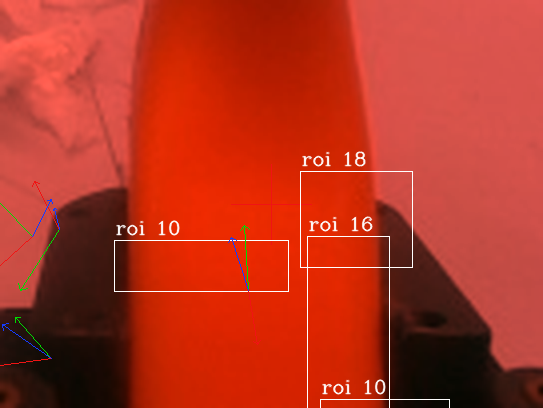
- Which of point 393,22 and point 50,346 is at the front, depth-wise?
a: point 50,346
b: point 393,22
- a
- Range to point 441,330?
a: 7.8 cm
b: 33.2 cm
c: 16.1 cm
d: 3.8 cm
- a
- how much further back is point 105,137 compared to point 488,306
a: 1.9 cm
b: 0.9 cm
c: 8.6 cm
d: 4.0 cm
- d
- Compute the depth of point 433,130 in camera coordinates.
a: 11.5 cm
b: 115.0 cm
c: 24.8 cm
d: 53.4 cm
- c
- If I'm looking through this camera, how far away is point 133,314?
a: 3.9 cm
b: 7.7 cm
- b
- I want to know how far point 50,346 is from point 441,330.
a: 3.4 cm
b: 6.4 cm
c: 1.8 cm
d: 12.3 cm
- a
